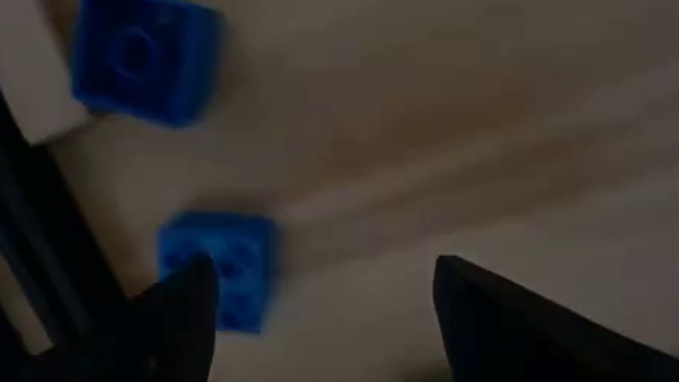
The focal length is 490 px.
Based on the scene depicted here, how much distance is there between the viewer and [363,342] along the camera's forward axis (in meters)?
0.162

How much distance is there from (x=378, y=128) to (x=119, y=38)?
0.074 meters

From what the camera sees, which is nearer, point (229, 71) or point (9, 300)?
point (229, 71)

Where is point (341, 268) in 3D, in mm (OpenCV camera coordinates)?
(0, 25, 156)

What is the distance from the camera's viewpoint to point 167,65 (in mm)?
125

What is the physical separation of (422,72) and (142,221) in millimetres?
101

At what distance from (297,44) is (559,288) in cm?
10.5

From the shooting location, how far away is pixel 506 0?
0.429 feet

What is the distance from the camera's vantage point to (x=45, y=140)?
14.0 centimetres

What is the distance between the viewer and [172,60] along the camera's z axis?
0.125 meters

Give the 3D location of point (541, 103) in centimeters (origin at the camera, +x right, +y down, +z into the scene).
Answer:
(5.4, -2.4, 13.7)

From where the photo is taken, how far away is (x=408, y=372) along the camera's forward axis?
0.163m

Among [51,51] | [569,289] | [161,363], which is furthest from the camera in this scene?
[569,289]

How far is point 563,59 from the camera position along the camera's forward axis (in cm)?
13.3

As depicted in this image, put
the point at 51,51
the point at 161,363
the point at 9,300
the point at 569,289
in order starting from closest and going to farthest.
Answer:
the point at 161,363 < the point at 51,51 < the point at 569,289 < the point at 9,300

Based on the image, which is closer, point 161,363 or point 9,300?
point 161,363

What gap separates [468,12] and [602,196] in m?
0.063

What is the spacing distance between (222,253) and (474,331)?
77 mm

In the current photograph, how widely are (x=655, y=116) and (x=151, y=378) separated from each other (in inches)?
5.38

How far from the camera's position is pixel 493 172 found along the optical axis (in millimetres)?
143

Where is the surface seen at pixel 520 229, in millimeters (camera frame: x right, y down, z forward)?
(52, 11, 147)

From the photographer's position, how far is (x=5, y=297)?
17.0cm

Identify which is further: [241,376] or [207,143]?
[241,376]
